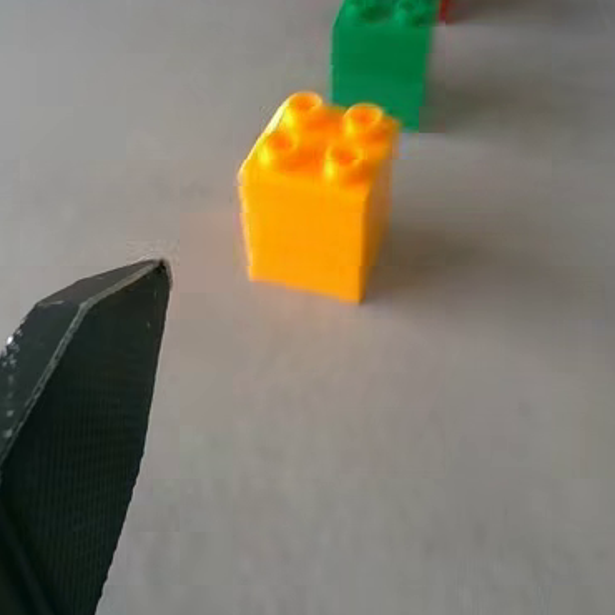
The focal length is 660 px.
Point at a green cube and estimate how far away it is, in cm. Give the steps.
Position in the image: (384, 22)
Opposite edges: (333, 40), (429, 56)
Apparent size = √((429 − 333)² + (56 − 40)²) = 97 px
Actual size ≈ 3.1 cm
Depth = focal length × actual size / apparent size = 660 × 3.1 / 97 = 21.1 cm
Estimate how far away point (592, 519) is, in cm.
12.7
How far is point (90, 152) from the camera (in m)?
0.204
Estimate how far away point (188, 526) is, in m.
0.125
